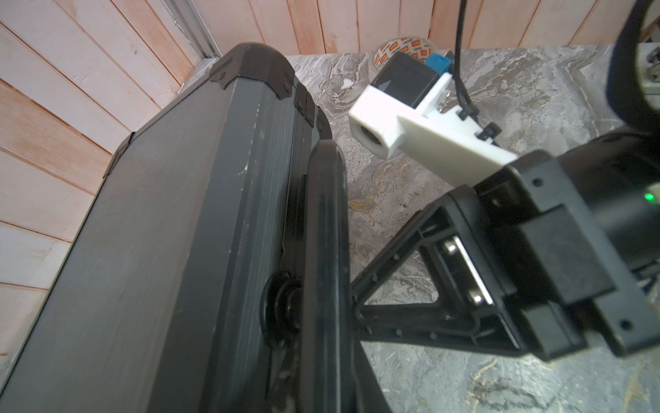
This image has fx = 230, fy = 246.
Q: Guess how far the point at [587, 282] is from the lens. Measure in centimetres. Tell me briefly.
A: Somewhere near 7.3 cm.
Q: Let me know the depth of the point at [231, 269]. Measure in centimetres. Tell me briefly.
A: 8.3 cm.
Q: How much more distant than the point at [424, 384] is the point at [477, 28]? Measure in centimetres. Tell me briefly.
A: The gap is 16.9 cm.
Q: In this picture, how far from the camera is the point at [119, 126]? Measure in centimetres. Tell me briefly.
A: I'd estimate 37.5 cm.
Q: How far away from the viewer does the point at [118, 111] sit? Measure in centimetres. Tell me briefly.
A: Maybe 37.2 cm.
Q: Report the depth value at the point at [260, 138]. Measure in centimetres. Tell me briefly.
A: It's roughly 11.1 cm from the lens.
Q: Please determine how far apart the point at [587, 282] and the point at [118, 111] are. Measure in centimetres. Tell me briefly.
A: About 54.0 cm apart.
